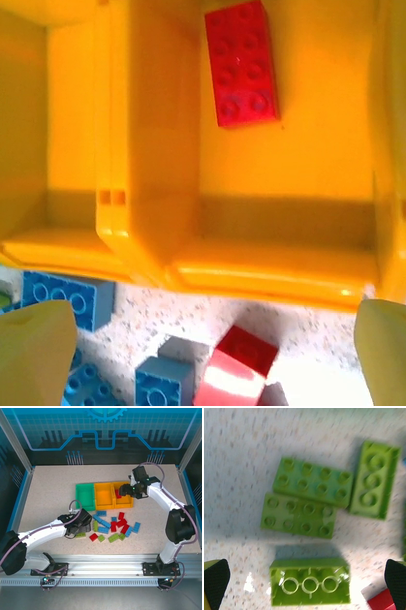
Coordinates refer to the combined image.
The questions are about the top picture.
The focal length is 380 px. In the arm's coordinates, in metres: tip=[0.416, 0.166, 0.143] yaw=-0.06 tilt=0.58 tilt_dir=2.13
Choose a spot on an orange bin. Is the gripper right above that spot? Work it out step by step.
Orange bin: pixel (401, 135)
Going straight down, the gripper lands at: (289, 244)
Offset right in the image ≈ 0.047 m
Offset up in the image ≈ 0.048 m
Image right, in the arm's axes = (cos(yaw), sin(yaw)) = (cos(-0.06), sin(-0.06)) = (0.998, -0.060)
Image up, in the arm's axes = (-sin(yaw), cos(yaw)) = (0.060, 0.998)
Move = offset right × image right + offset up × image up = 0.047 × (0.998, -0.060) + 0.048 × (0.060, 0.998) = (0.050, 0.045) m
Target = tip + move = (0.416, 0.166) + (0.050, 0.045) = (0.466, 0.211) m
Distance to move = √(0.050² + 0.045²) = 0.067 m
Lined up (within 0.02 m)? 0.067 ≥ 0.02, so no
